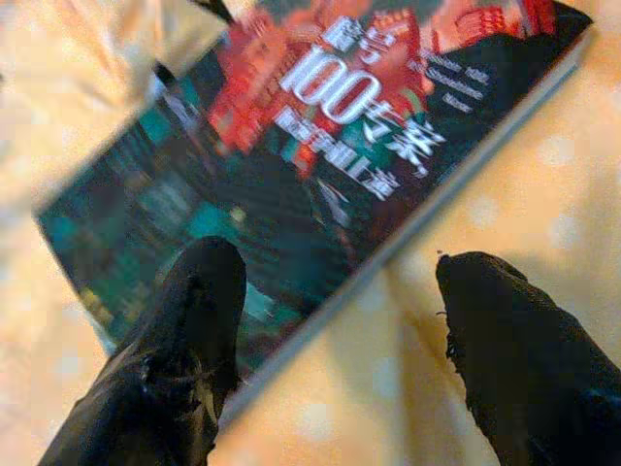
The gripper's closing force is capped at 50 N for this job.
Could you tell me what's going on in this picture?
Two black gripper fingers reach toward a dark book with red artwork and white Chinese lettering, which lies on a pale yellow-orange cloth with light dots.
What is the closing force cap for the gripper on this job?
The gripper's closing force is capped at 50 N.
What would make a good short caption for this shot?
Gripper reaching over a polka-dot cloth
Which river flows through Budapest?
The Danube
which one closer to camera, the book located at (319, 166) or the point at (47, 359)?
book located at (319, 166)
